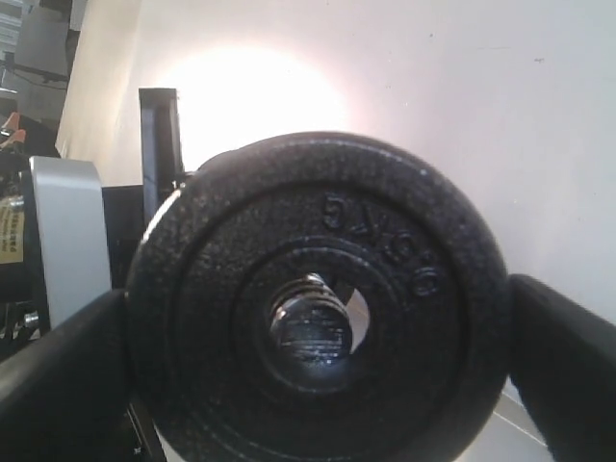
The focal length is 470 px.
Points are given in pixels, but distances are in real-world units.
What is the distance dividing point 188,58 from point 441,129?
525 mm

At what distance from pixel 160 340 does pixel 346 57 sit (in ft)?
1.008

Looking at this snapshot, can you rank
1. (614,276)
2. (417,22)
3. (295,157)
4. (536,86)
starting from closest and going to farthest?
(295,157), (614,276), (536,86), (417,22)

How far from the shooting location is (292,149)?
3.52 inches

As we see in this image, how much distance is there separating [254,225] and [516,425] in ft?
0.535

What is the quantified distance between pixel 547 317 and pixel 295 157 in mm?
55

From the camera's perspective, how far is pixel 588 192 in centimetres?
19.3

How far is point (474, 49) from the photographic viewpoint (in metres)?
0.258

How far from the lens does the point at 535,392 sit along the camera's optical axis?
9.1 cm

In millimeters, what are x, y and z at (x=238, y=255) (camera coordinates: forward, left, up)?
(92, 13, -9)

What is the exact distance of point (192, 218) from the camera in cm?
9.0

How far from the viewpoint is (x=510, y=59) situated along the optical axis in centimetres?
23.7

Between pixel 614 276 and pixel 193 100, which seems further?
pixel 193 100

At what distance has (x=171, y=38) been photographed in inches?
31.14

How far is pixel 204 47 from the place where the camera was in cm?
64.5

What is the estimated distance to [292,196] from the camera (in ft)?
0.298

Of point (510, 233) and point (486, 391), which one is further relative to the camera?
point (510, 233)

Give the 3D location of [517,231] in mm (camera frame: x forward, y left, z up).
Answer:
(214, -94, -10)

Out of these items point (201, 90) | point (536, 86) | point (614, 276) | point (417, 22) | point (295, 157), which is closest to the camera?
point (295, 157)

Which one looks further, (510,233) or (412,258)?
(510,233)

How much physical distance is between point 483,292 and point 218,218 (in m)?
0.054

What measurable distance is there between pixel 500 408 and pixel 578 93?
13.8 cm

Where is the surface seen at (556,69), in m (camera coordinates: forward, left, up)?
(0.216, -0.113, 0.063)
